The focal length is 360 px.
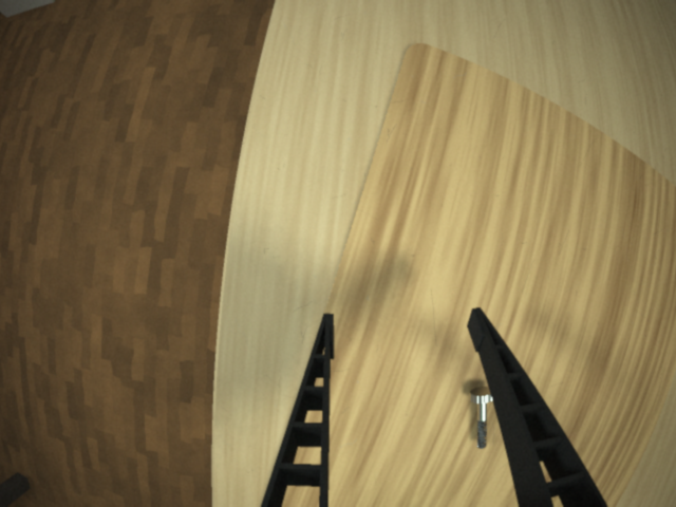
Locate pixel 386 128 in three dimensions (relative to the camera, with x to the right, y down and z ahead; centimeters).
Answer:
(2.7, -7.0, 19.0)

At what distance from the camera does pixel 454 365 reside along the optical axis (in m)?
0.189

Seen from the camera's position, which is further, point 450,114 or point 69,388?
point 69,388

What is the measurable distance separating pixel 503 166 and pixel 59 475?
4.659 feet

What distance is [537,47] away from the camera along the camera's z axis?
7.87 inches

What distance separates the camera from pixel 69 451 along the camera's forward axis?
30.45 inches

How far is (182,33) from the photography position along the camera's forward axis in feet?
2.684

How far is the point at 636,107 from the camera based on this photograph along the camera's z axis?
205 millimetres

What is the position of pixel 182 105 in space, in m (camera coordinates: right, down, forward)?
(-0.406, -0.388, 0.816)

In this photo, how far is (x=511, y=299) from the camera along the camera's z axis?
0.192 meters

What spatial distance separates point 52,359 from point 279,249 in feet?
3.442

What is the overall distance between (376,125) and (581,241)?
0.498 ft

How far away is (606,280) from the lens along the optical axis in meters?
0.197

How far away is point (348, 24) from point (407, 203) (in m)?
0.121

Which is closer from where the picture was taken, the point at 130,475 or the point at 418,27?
the point at 418,27

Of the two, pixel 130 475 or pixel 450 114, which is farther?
pixel 130 475

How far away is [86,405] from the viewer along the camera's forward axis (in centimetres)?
78.3

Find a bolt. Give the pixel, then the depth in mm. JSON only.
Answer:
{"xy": [482, 399], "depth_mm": 176}
